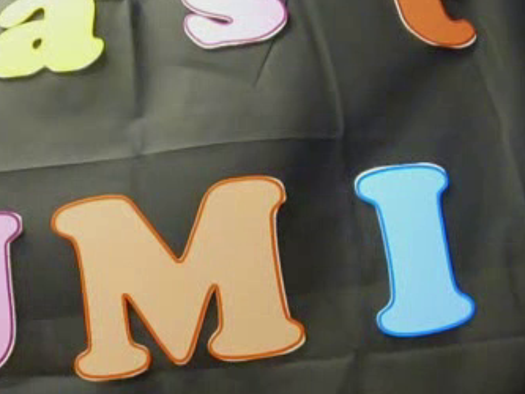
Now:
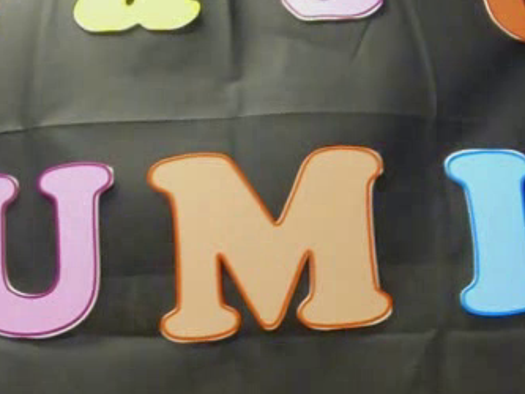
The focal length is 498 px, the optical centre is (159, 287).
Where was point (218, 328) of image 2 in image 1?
[129, 366]
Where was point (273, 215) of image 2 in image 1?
[176, 252]
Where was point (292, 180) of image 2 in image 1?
[194, 215]
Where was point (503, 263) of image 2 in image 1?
[421, 282]
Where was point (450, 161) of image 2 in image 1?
[360, 181]
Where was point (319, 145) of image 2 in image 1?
[220, 178]
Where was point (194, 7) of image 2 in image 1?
[98, 45]
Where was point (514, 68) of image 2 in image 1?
[430, 76]
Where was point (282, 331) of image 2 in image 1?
[195, 365]
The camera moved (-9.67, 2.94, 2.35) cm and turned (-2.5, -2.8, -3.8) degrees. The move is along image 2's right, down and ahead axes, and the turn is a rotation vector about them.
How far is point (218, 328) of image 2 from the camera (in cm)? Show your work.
Match in image 1: (129, 366)
Lens distortion: too large to triangulate
Depth ≈ 69.1 cm
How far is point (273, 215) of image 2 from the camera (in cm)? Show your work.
Match in image 1: (176, 252)
Lens distortion: too large to triangulate
Depth ≈ 67.9 cm
